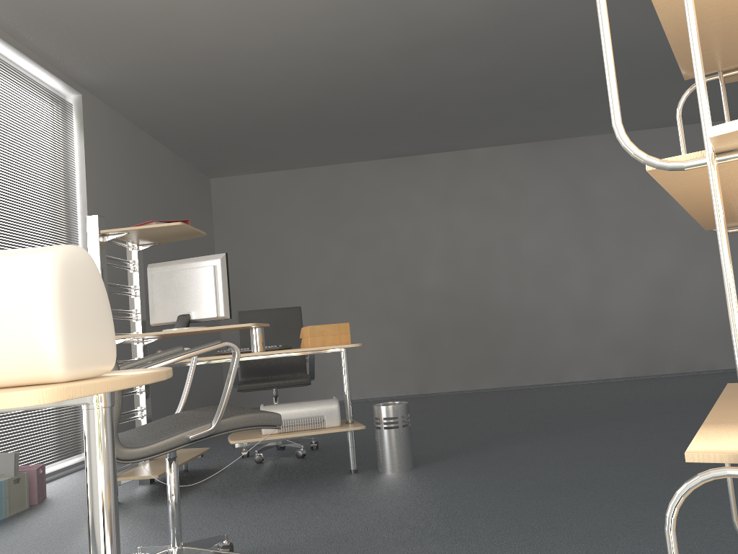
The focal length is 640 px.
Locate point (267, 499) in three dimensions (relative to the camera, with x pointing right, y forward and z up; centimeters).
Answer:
(-51, 320, -111)

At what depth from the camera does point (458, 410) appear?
239 inches

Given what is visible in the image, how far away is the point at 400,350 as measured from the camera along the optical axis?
309 inches

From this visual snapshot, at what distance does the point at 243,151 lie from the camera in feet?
23.9

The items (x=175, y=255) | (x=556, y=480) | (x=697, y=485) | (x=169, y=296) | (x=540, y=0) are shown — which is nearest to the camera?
(x=697, y=485)

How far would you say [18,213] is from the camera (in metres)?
4.33

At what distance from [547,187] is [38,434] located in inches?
239

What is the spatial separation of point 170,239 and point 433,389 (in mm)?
4660

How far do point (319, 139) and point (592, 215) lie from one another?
343 centimetres

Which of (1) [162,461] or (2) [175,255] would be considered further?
(2) [175,255]

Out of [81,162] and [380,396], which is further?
[380,396]

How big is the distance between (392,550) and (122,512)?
1.62 m

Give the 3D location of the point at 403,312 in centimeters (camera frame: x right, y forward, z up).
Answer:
(43, 789, -44)

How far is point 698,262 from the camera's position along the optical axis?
7622mm

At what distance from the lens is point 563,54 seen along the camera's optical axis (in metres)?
5.41

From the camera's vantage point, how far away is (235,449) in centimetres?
490

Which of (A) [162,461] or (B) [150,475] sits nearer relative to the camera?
(B) [150,475]

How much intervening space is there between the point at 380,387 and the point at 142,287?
4.34m

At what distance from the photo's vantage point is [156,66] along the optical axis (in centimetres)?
496

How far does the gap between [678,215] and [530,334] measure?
228cm

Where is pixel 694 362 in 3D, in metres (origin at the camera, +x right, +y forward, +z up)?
(3.83, 7.53, -1.01)

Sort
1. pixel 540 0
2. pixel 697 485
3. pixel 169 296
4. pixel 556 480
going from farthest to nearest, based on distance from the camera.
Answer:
pixel 540 0 → pixel 169 296 → pixel 556 480 → pixel 697 485

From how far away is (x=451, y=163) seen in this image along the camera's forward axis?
8004 mm
